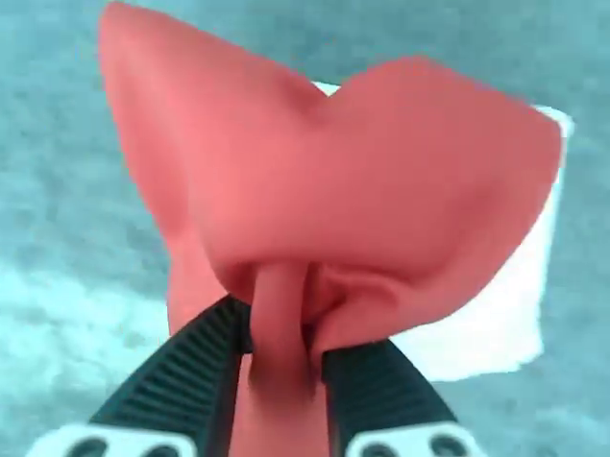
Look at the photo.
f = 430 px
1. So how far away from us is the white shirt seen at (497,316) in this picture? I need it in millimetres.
247
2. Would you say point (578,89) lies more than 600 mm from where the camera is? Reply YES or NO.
NO
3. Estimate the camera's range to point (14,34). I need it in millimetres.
227
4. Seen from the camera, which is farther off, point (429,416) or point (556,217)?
point (556,217)
